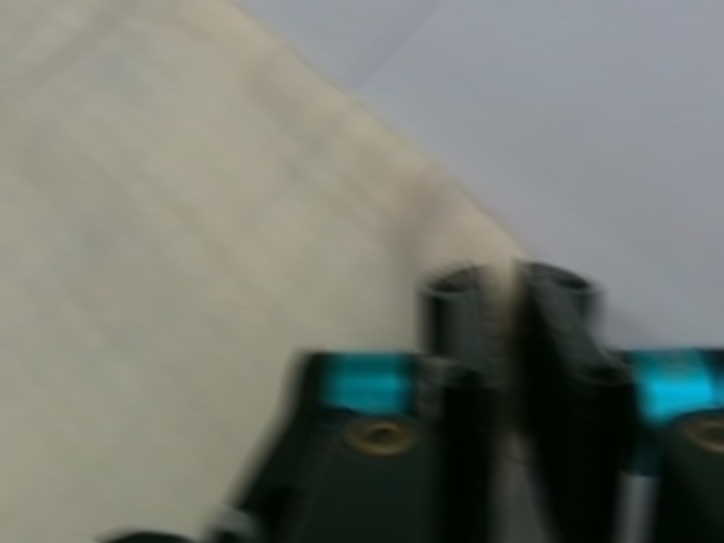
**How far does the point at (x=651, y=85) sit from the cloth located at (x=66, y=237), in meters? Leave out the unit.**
0.119

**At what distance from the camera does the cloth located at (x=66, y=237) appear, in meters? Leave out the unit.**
0.149

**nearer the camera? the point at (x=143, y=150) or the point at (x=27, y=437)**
point at (x=27, y=437)

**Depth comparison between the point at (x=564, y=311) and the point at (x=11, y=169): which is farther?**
point at (x=11, y=169)

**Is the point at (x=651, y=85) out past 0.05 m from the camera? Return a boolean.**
true

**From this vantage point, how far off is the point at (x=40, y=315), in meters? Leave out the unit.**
0.142

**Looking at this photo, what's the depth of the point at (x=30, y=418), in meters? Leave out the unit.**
0.132

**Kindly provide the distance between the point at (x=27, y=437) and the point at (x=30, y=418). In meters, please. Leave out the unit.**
0.004

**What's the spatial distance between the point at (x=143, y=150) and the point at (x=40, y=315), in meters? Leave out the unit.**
0.040

